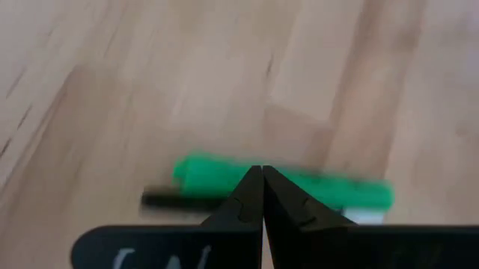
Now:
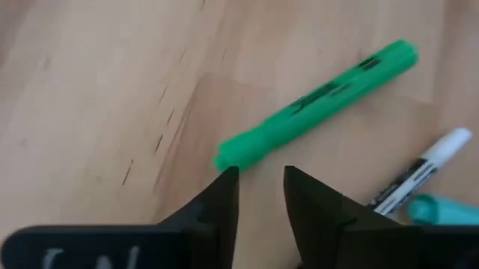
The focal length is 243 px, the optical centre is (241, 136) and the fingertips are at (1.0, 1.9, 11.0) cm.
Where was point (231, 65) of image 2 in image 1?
[120, 57]
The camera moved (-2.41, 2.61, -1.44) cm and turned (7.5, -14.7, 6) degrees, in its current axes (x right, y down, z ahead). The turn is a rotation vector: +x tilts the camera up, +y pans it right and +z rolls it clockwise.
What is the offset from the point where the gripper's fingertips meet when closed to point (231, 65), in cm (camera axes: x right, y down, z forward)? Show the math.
Same point in image 1: (120, 57)
Lens distortion: small
With the camera's turn undone = (120, 57) rotated by (-7.5, 14.7, -6) degrees = (188, 105)
Parallax in x = 188 − 231 = -43 px
Pixels from centre = 188 − 241 = -53 px
Depth = (focal length × move right − pixels from centre × move ahead) / parallax = (243 × (-2.41) − (-53) × (-1.44)) / (-43) = (-585.63 − 76.32) / (-43) = -661.95 / (-43) = 15.4 cm
Right of the camera = (x − centre x) × depth / focal length = (231 − 241) × 15.4 / 243 = -0.6 cm
Down from the camera = (y − centre y) × depth / focal length = (65 − 136) × 15.4 / 243 = -4.5 cm
From the fingertips = (right, down, depth) − fingertips = (-0.6, -4.5, 15.4) − (1.0, 1.9, 11.0) = (-1.6, -6.4, 4.4) cm
Would closing now pinch that exact spot? no
